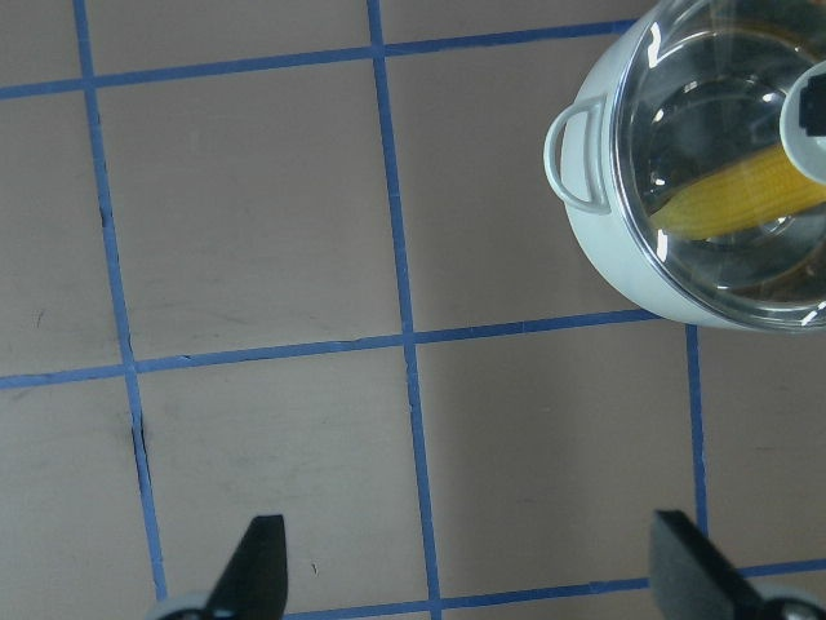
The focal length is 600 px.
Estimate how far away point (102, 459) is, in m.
0.52
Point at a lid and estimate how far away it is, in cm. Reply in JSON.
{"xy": [720, 186], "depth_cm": 41.3}
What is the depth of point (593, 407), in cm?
51.1
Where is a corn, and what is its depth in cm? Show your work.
Position in the image: (762, 187)
Edge pixels: (726, 169), (746, 227)
Apparent size = √((746 − 726)² + (227 − 169)²) = 61 px
Actual size ≈ 4.3 cm
Depth = focal length × actual size / apparent size = 600 × 4.3 / 61 = 42.3 cm
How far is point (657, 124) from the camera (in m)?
0.44
